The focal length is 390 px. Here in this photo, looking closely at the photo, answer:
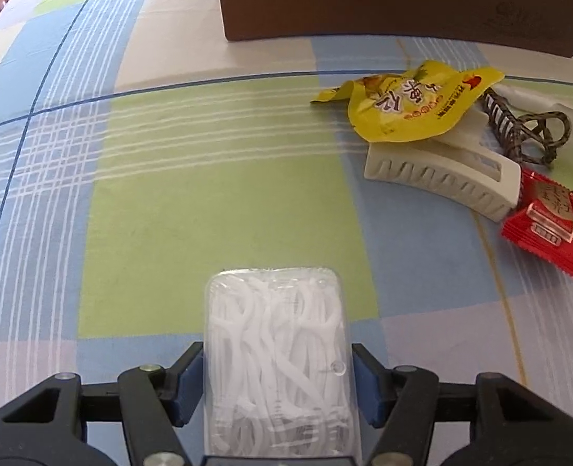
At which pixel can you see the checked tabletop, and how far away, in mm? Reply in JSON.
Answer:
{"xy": [130, 174], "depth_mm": 215}

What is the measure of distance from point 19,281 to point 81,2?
31.2 centimetres

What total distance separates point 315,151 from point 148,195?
98 mm

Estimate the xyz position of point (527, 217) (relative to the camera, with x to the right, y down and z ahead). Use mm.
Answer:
(124, -10, 174)

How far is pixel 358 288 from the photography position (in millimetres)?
183

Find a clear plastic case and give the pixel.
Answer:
(277, 357)

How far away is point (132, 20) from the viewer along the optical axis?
29.2 cm

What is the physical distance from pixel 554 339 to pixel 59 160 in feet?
1.028

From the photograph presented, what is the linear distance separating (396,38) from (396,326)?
0.226 m

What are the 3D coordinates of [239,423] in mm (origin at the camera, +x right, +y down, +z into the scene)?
(-15, 61, 115)

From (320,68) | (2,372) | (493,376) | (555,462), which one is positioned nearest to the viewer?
(555,462)

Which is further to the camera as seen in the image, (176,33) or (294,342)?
(176,33)

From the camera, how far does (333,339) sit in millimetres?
131

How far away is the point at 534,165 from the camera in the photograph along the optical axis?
0.729ft

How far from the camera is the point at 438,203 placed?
8.08 inches

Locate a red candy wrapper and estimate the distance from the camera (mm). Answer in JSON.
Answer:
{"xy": [549, 224], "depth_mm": 169}

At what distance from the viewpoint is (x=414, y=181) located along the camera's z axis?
204mm

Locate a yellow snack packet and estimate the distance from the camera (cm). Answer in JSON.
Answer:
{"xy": [413, 106], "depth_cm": 19.2}

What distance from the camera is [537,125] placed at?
240 mm

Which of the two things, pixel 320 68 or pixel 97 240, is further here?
pixel 320 68

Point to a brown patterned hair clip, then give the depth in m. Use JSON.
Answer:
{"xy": [523, 132], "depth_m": 0.208}

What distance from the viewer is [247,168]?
0.708ft
